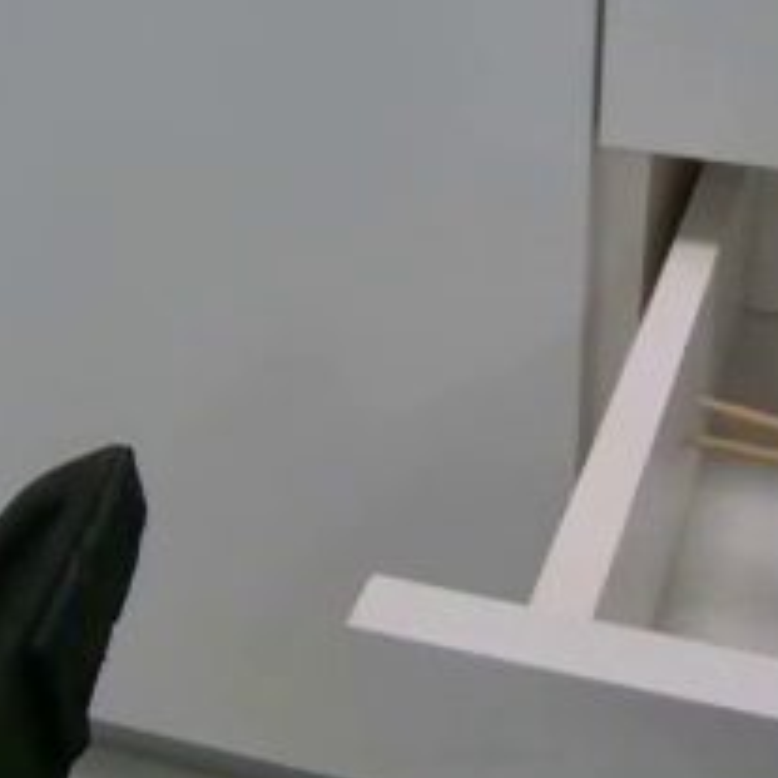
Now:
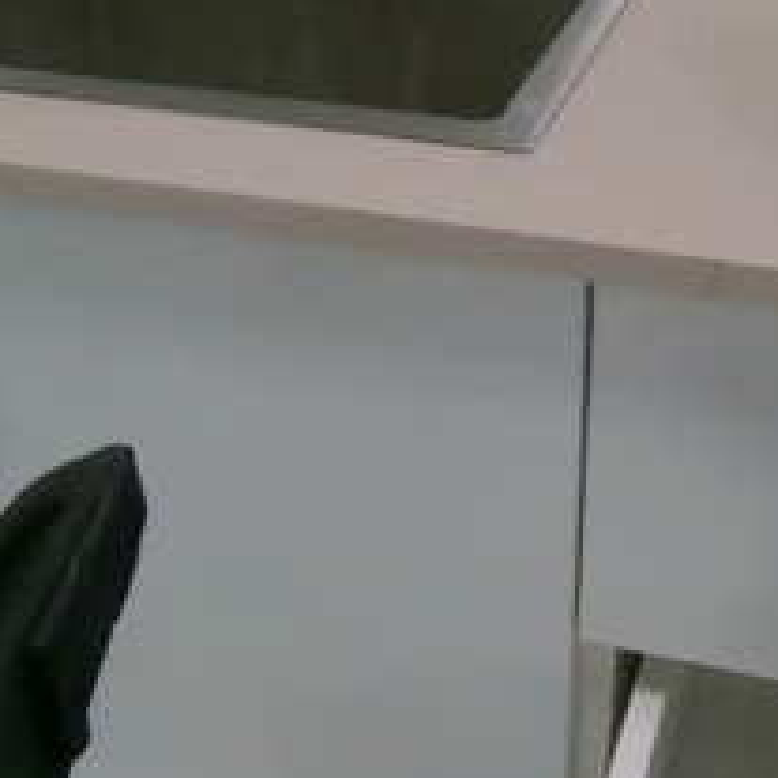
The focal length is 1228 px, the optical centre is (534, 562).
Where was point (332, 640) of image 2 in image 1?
[263, 203]
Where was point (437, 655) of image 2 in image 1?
[403, 208]
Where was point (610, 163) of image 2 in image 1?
out of view
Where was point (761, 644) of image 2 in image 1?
out of view
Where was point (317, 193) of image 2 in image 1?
out of view
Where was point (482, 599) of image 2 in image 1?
[462, 92]
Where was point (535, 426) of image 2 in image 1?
out of view
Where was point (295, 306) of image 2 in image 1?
out of view
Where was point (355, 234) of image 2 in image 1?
out of view
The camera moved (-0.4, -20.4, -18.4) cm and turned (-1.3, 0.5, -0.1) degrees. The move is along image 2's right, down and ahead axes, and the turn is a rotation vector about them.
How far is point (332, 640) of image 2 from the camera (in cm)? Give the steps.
Same point in image 1: (263, 203)
Lens distortion: small
With the camera's turn undone = (263, 203) rotated by (1.3, -0.5, 0.1) degrees = (250, 171)
Parallax in y = 171 - 640 = -469 px
Pixels from centre = 171 - 562 = -391 px
Depth = (focal length * move down - pixels from centre * move ahead) / parallax = (1228 * (-20.4) - (-391) * (-18.4)) / (-469) = (-25051.2 - 7194.4) / (-469) = -32245.6 / (-469) = 68.8 cm
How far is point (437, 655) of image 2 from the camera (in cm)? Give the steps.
Same point in image 1: (403, 208)
Lens distortion: small
With the camera's turn undone = (403, 208) rotated by (1.3, -0.5, 0.1) degrees = (392, 177)
Parallax in y = 177 - 655 = -478 px
Pixels from centre = 177 - 562 = -385 px
Depth = (focal length * move down - pixels from centre * move ahead) / parallax = (1228 * (-20.4) - (-385) * (-18.4)) / (-478) = (-25051.2 - 7084) / (-478) = -32135.2 / (-478) = 67.2 cm
